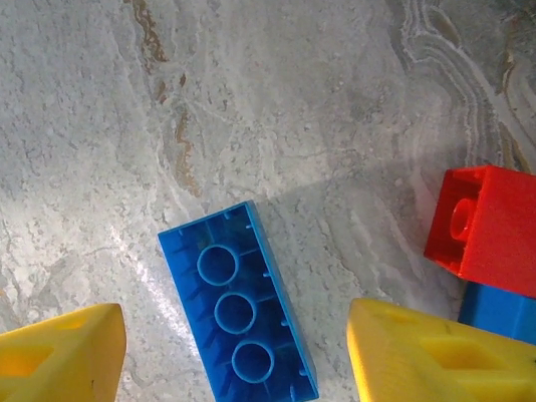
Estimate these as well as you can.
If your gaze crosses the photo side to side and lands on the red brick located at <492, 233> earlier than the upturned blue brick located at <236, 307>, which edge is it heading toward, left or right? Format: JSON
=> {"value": "left"}
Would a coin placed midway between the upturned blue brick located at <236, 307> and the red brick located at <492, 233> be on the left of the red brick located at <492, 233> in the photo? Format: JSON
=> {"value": "yes"}
